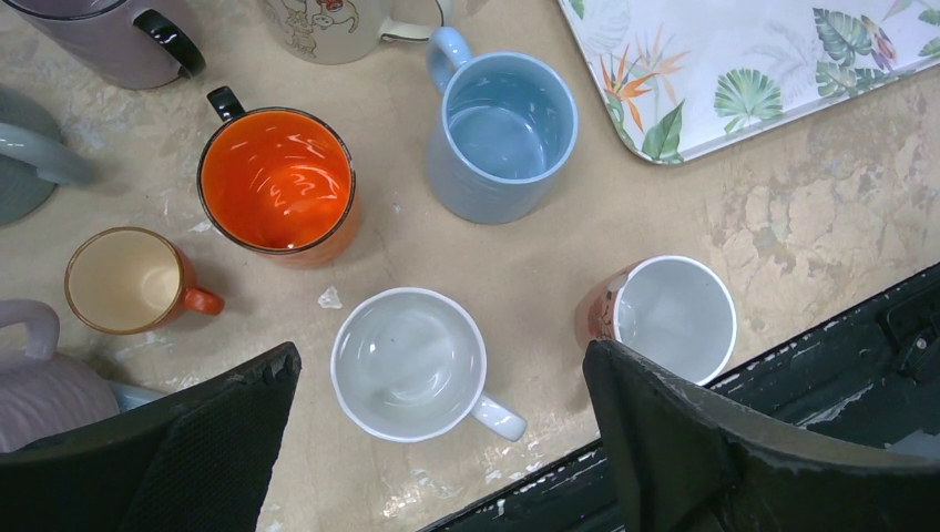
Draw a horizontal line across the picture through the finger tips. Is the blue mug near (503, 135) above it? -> yes
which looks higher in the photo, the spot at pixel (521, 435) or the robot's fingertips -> the robot's fingertips
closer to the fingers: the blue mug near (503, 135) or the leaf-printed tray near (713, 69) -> blue mug
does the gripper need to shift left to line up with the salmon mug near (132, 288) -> yes
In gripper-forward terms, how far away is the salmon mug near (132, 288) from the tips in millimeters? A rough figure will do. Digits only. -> 114
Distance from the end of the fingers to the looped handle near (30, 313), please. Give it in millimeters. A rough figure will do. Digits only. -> 273
